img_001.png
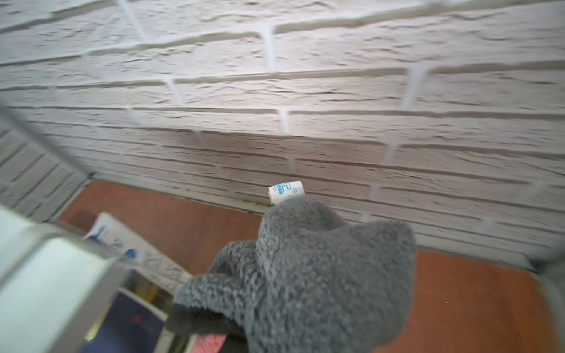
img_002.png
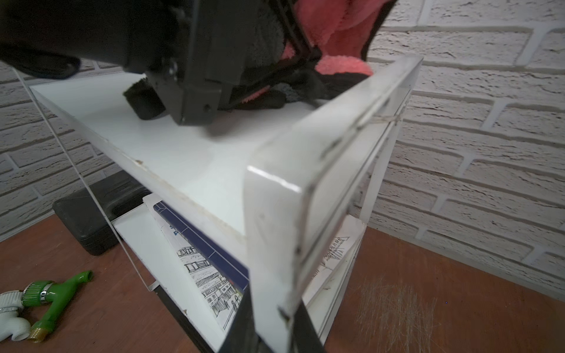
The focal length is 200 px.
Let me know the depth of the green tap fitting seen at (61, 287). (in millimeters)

375

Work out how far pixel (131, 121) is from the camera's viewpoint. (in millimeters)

123

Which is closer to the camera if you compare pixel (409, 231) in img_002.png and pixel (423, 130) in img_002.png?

pixel (423, 130) in img_002.png

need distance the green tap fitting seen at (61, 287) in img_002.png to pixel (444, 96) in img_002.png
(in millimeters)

781

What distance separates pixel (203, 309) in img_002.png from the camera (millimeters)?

204

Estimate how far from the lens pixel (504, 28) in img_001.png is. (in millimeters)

158

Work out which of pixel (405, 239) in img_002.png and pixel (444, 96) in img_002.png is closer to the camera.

pixel (444, 96) in img_002.png

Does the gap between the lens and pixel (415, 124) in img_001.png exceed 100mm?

yes

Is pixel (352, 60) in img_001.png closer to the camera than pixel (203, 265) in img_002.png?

yes

